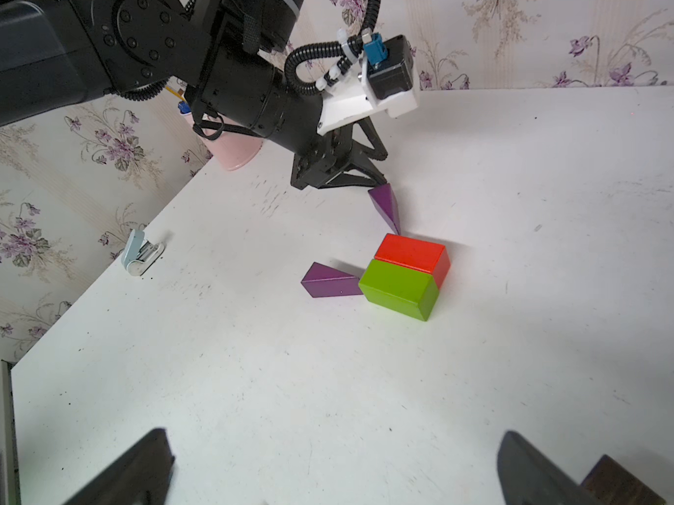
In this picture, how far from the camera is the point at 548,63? 41.9 cm
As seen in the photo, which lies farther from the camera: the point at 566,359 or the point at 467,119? the point at 467,119
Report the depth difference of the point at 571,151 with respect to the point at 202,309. -9.0 cm
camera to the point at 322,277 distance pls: 32.6 cm
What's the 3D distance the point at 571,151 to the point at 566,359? 20.1 cm
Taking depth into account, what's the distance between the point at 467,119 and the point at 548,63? 11.3 cm
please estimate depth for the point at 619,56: 37.5 cm
